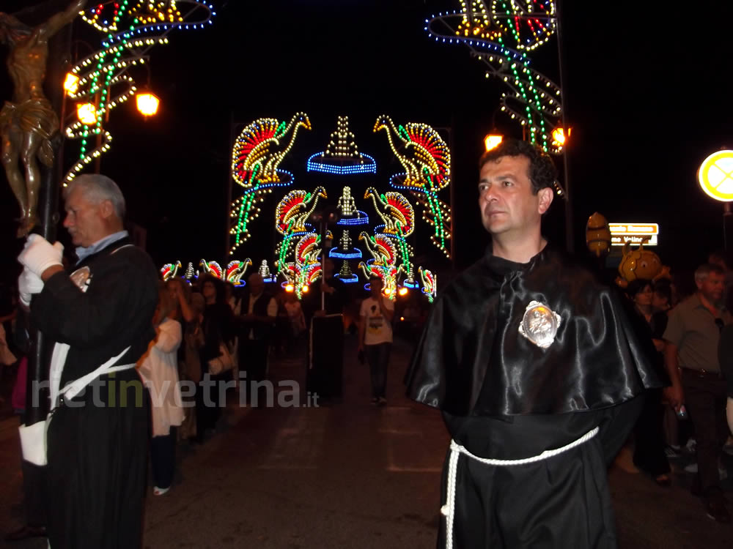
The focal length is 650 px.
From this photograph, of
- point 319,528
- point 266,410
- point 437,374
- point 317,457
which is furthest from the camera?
point 266,410

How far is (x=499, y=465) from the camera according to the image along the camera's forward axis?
7.71ft

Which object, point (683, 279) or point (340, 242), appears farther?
point (340, 242)

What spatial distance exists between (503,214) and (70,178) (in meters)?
8.43

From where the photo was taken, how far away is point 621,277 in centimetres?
962

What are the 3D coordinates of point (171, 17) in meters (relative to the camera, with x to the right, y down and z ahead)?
(-2.73, -3.61, 9.07)

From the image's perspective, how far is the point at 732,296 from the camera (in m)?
4.67

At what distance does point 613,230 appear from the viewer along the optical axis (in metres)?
19.3

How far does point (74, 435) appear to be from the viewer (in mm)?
2875

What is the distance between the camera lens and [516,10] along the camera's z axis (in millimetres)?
9891

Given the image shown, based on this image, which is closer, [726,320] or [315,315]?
[726,320]

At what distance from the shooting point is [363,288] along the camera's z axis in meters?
57.9

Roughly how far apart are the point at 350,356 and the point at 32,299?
17.6m

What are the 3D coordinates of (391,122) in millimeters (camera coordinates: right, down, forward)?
(721, -4467, 19016)

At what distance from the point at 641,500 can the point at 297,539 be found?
307cm

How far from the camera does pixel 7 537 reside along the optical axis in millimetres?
4613

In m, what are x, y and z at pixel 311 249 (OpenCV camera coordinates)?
(-5.01, -2.25, 59.41)

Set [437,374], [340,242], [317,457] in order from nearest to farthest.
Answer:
[437,374]
[317,457]
[340,242]

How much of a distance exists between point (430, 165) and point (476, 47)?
8.60 meters

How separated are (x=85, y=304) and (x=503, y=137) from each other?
488 inches

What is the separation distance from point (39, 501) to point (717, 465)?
5232 mm

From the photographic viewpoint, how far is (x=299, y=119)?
17.5m

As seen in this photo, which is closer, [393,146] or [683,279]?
[683,279]
